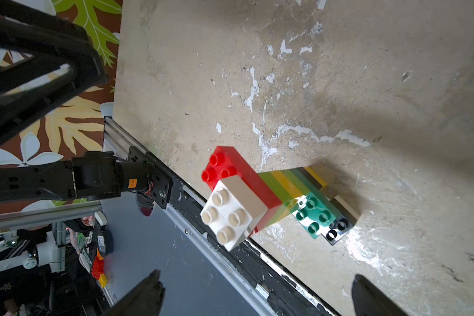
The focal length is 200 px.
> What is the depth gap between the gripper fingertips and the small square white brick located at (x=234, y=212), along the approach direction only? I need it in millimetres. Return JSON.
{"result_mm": 33}
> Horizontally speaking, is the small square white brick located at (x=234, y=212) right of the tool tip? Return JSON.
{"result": false}
